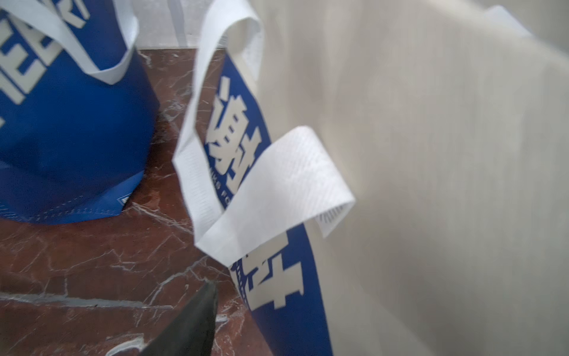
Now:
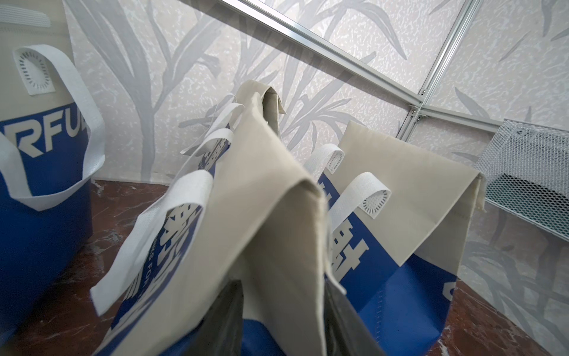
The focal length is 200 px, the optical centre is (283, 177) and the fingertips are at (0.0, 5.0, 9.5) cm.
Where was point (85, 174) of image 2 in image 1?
[128, 43]
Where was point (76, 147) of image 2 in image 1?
[107, 10]
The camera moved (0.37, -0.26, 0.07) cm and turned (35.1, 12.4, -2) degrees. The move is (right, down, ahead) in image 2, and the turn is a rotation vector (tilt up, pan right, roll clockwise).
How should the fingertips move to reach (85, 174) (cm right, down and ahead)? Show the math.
Same point in image 1: (128, 43)
Lens distortion: small
With the camera's turn undone = (128, 43) rotated by (-35.1, -12.4, 2) degrees = (91, 166)
Shift in y = 166 − 174 = -8 px, too small to triangulate
Depth by eye ≈ 20.5 cm
Right of the camera = (x − centre x) × depth ÷ focal length = (85 − 283) × 20.5 ÷ 200 = -20.3 cm
Down from the camera = (y − centre y) × depth ÷ focal length = (174 − 177) × 20.5 ÷ 200 = -0.3 cm
Offset = (right, down, depth) − fingertips = (-20.3, -0.3, 20.5) − (0.0, 5.0, 9.5) = (-20.3, -5.3, 11.0) cm
Between the fingers? no
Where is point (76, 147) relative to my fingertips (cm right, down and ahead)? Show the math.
Same point in image 1: (107, 10)
Lens distortion: small
With the camera's turn undone = (107, 10) rotated by (-35.1, -12.4, 2) degrees = (85, 141)
Shift in x = 85 − 76 = 9 px, too small to triangulate
Depth by eye ≈ 20.8 cm
Right of the camera ≈ -21.6 cm
Down from the camera ≈ -2.9 cm
Offset = (right, down, depth) − fingertips = (-21.6, -2.9, 20.8) − (0.0, 5.0, 9.5) = (-21.6, -7.9, 11.3) cm
Between the fingers? no
